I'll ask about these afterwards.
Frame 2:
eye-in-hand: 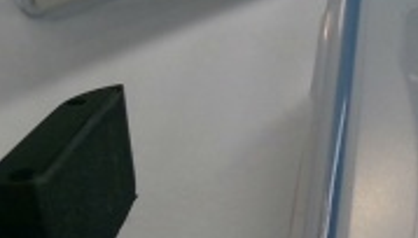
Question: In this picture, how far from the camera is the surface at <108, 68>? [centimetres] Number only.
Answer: 23

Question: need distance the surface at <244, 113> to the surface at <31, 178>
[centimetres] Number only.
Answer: 15

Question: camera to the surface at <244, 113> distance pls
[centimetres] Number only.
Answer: 22

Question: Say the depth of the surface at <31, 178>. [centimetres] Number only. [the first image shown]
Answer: 7

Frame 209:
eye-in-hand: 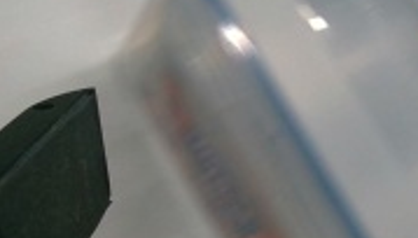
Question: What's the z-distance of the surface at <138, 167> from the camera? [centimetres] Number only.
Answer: 17

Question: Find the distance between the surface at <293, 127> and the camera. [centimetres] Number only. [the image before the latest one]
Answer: 22

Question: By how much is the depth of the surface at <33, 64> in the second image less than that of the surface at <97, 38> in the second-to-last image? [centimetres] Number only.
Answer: 7

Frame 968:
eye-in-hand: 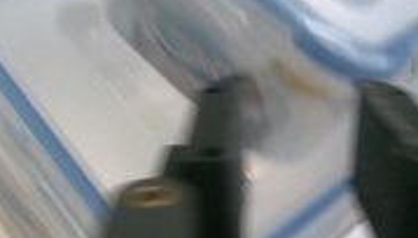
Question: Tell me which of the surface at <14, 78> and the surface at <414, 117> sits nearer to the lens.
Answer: surface at <414, 117>

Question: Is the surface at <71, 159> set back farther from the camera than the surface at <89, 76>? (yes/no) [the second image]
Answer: No

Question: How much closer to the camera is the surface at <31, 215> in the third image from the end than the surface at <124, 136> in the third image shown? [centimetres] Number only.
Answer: 7

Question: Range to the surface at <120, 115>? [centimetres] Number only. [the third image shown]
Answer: 15

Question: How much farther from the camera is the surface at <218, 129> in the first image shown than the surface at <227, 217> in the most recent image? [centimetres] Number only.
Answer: 13

